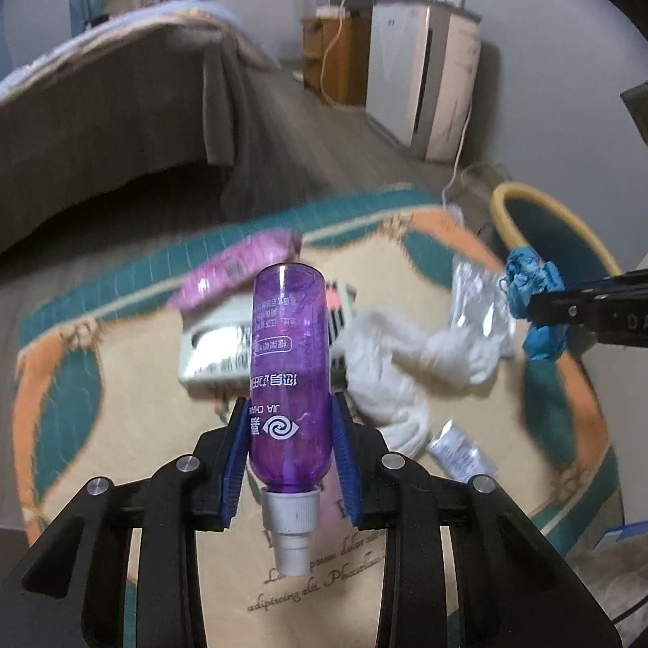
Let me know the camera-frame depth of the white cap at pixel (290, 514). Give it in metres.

0.090 m.

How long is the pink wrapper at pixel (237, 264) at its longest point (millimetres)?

113 mm.

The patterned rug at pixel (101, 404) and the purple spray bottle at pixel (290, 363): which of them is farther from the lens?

The patterned rug.

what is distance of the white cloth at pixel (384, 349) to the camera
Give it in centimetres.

19.6 cm.

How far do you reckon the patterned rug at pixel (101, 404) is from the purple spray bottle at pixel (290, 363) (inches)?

7.2 in.

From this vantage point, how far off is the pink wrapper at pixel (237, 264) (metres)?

0.231 m.

